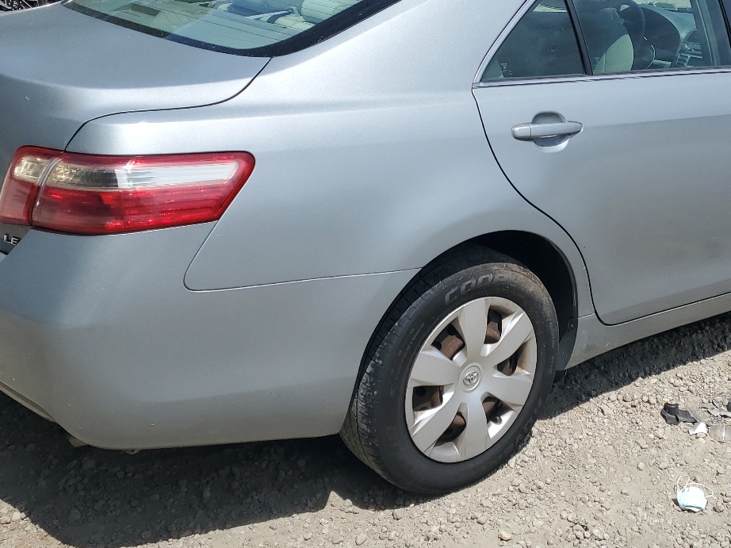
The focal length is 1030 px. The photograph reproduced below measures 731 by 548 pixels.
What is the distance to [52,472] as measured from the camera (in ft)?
10.6

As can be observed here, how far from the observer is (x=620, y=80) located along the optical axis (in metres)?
3.20

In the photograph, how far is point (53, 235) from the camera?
2.47 meters

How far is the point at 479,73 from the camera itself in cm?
288

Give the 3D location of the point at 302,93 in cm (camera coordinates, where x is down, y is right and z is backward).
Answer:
(-45, -16, -259)

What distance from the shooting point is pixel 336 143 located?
8.47ft

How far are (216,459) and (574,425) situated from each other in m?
1.22

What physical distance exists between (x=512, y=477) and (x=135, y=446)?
48.1 inches

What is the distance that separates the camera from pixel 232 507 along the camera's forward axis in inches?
122

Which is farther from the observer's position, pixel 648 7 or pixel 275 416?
pixel 648 7

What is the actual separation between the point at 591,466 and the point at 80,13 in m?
2.18

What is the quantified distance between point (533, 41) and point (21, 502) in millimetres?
1997

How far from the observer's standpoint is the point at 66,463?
3.27 m

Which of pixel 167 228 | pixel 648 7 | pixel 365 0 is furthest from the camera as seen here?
pixel 648 7

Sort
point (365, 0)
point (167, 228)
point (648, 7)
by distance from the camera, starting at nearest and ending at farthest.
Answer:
point (167, 228)
point (365, 0)
point (648, 7)

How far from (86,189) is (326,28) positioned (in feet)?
2.60

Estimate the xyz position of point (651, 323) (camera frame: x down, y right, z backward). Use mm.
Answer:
(169, 977, -3481)

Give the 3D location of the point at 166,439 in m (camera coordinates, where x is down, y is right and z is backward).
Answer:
(0.41, -0.49, -2.64)

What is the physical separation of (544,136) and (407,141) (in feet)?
1.59

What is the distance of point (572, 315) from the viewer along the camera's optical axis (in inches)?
128

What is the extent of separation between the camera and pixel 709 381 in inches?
153

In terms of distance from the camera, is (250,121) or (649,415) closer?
(250,121)

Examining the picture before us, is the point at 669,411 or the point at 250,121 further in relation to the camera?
the point at 669,411
